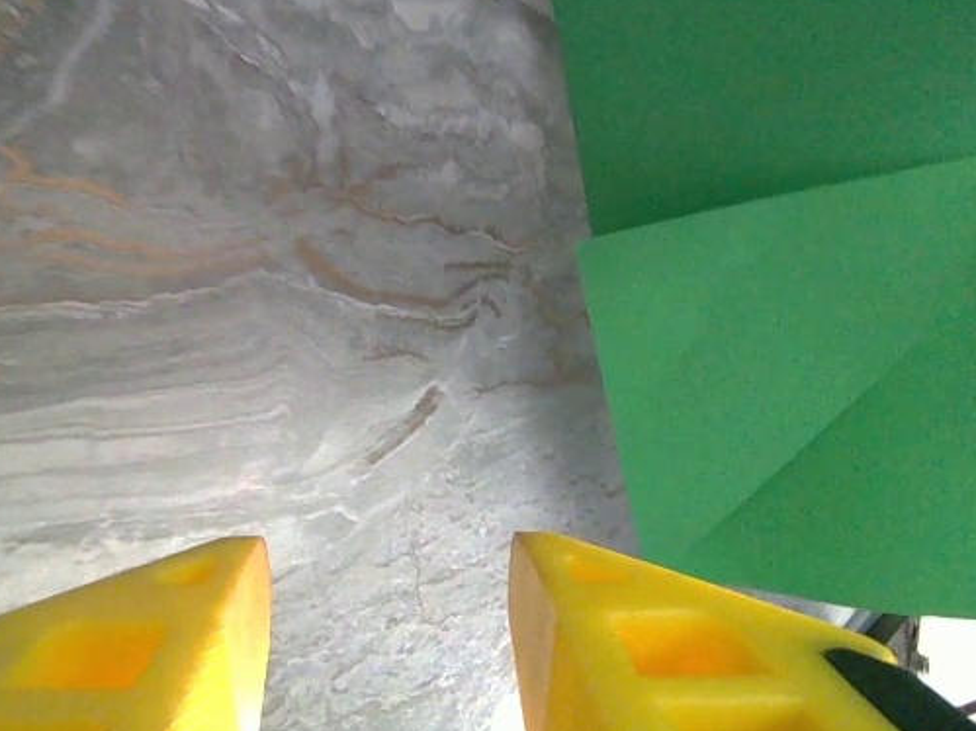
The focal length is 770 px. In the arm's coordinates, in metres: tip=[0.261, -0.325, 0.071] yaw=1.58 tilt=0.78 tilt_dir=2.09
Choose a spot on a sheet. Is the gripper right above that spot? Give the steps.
Sheet: at (757, 34)
Where the gripper would land: (179, 465)
Gap right in the image ≈ 0.105 m
Gap up in the image ≈ 0.080 m
Image right, in the arm's axes = (cos(yaw), sin(yaw)) = (cos(1.58), sin(1.58)) = (-0.009, 1.000)
Image up, in the arm's axes = (-sin(yaw), cos(yaw)) = (-1.000, -0.009)
Move = gap right × image right + gap up × image up = 0.105 × (-0.009, 1.000) + 0.080 × (-1.000, -0.009) = (-0.081, 0.104) m
New position = tip + move = (0.261, -0.325) + (-0.081, 0.104) = (0.180, -0.221) m
Distance to move = √((-0.081)² + 0.104²) = 0.132 m
Lined up (within 0.02 m)? 0.132 ≥ 0.02, so no
